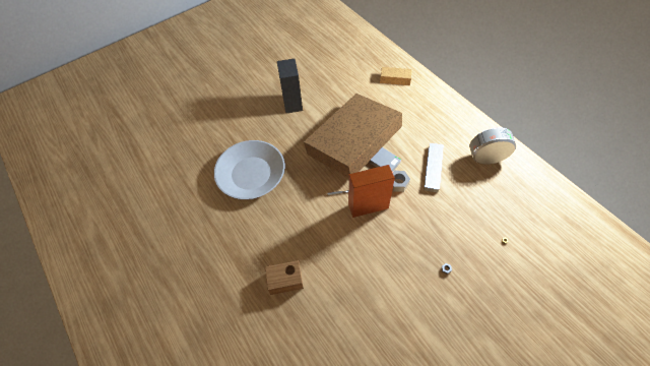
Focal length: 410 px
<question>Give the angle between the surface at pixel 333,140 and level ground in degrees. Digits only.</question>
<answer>9</answer>
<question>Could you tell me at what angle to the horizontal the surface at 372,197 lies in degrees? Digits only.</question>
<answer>90</answer>
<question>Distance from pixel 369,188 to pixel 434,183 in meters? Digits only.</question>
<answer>0.175</answer>
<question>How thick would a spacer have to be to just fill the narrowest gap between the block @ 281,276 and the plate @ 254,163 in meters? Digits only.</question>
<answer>0.150</answer>
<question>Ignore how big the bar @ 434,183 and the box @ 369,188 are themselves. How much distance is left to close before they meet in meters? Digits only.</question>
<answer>0.083</answer>
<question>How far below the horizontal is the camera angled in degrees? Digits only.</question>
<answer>58</answer>
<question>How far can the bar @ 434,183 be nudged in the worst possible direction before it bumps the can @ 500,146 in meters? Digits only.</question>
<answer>0.053</answer>
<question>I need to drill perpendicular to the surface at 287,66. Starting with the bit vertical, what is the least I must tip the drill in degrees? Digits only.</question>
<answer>0</answer>
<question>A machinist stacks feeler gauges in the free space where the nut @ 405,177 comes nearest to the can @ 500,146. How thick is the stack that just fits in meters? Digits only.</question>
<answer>0.137</answer>
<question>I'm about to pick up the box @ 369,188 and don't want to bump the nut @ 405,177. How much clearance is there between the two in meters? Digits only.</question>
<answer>0.022</answer>
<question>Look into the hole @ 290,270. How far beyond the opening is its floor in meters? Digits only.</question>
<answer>0.014</answer>
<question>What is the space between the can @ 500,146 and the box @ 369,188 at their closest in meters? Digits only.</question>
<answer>0.196</answer>
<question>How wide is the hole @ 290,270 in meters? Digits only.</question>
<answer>0.018</answer>
